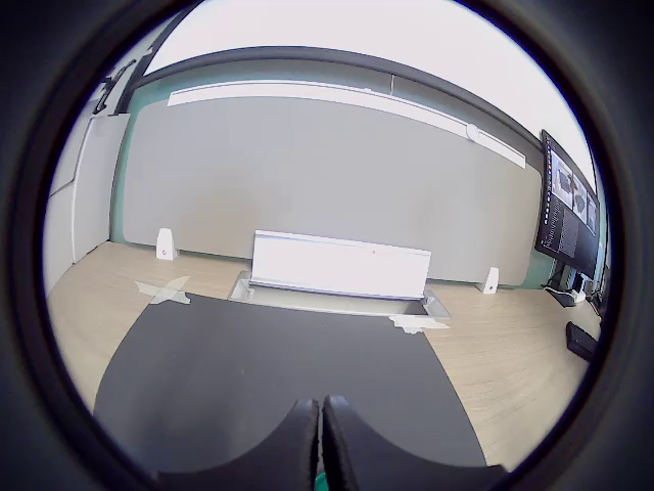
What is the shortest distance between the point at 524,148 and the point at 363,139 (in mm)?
451

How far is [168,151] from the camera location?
0.419 m

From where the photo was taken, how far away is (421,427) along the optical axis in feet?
0.669

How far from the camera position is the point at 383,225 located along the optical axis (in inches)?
19.65

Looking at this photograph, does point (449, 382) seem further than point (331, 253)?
No

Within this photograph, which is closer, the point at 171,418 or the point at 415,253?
the point at 171,418

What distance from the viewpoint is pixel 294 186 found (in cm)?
46.6

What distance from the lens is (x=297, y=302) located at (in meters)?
0.493

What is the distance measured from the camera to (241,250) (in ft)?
1.625

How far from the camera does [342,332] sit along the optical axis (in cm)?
36.1

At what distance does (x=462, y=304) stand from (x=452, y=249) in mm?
112

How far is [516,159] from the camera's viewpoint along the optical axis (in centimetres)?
46.2

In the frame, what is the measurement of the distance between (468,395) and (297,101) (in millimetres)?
496

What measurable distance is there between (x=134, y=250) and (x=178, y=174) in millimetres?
210

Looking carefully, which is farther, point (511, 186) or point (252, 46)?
point (511, 186)

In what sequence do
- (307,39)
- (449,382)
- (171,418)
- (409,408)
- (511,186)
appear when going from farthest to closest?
(511,186) → (307,39) → (449,382) → (409,408) → (171,418)

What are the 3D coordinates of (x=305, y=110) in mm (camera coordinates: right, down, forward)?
(-41, -236, 422)

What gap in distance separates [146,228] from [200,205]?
149mm

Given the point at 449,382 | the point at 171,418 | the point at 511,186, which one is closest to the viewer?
the point at 171,418

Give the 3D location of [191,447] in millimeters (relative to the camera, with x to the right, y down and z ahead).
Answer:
(-111, 156, 134)

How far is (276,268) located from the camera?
1.606ft

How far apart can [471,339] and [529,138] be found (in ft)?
1.735

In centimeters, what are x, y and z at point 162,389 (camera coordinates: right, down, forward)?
(-16.0, 13.1, 19.0)
